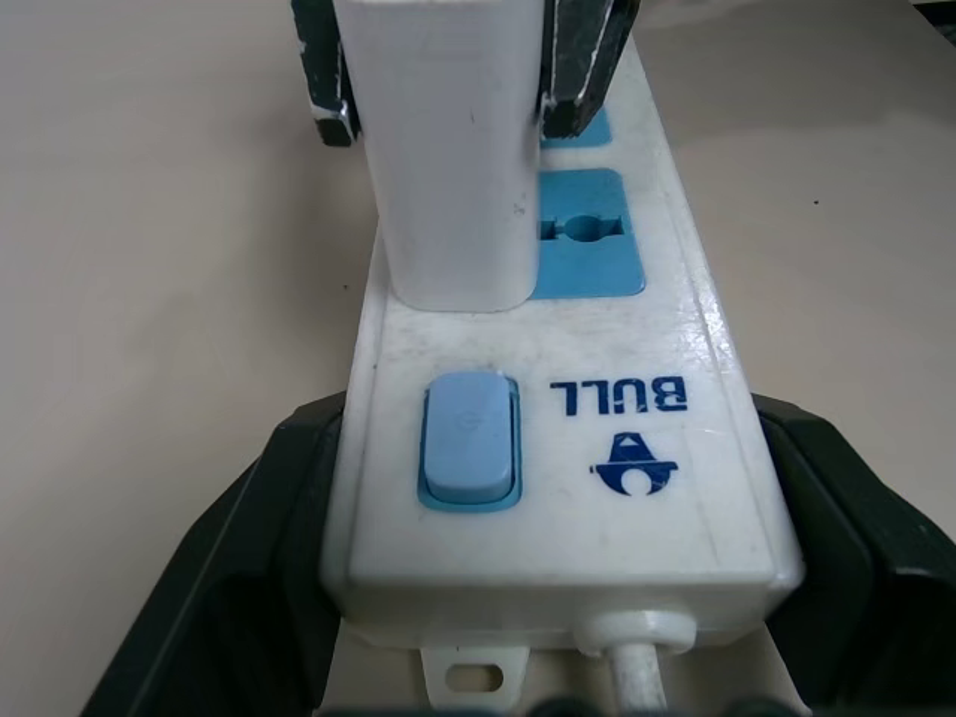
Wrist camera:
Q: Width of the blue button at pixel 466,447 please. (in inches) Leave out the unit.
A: 0.4
